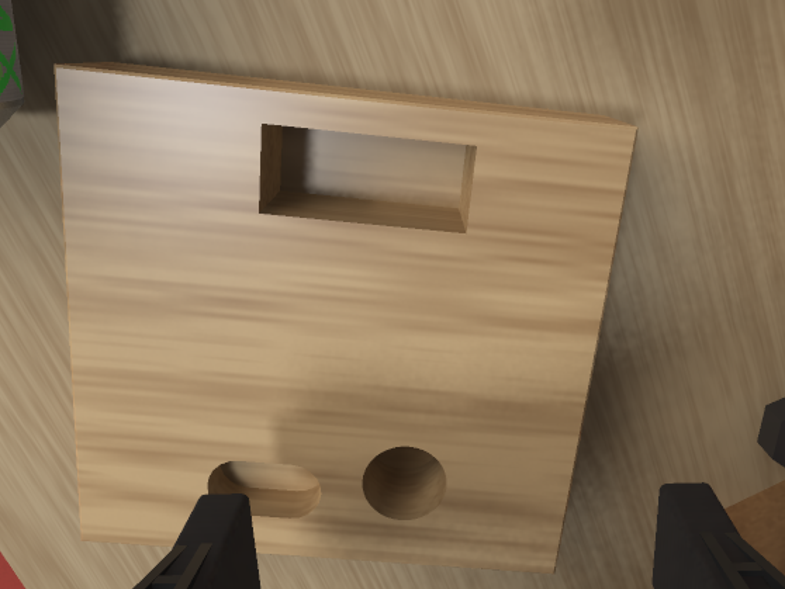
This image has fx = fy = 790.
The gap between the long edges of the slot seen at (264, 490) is 1.2 cm.
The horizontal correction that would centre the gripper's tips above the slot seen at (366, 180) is 5.4 cm.
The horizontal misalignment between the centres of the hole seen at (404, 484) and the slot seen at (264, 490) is 2.7 cm.
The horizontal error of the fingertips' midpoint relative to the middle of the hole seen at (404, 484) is 1.0 cm.
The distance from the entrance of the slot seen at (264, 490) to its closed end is 1.0 cm.
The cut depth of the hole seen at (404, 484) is 2.0 cm.
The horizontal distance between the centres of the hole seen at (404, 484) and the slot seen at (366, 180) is 5.9 cm.
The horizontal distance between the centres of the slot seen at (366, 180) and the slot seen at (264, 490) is 6.3 cm.
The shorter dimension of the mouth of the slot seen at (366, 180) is 1.5 cm.
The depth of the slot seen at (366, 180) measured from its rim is 2.3 cm.
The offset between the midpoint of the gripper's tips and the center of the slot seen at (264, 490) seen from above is 3.6 cm.
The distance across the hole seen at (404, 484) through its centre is 1.6 cm.
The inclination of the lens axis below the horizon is 73°.
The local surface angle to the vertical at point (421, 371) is 90°.
